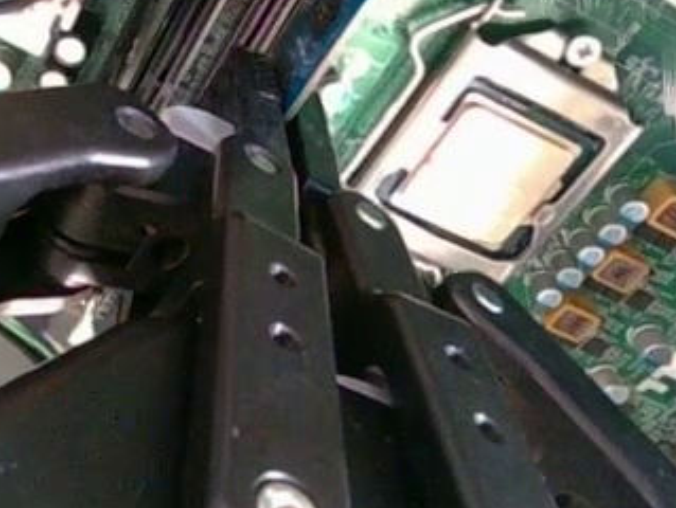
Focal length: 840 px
the camera and the point at (x=361, y=96) more than 26 cm apart?
1) No
2) Yes

1

The point at (x=609, y=208) closer than the point at (x=446, y=339)?
1) No
2) Yes

1

Need to know the nearer one: the point at (x=5, y=13) or the point at (x=668, y=51).
1) the point at (x=668, y=51)
2) the point at (x=5, y=13)

2

Is it the case that the point at (x=628, y=500) is closer to the camera than the point at (x=537, y=89)?
1) Yes
2) No

1

So how far is the point at (x=609, y=208) from the point at (x=361, y=96)?
1) 6 cm
2) 4 cm

1

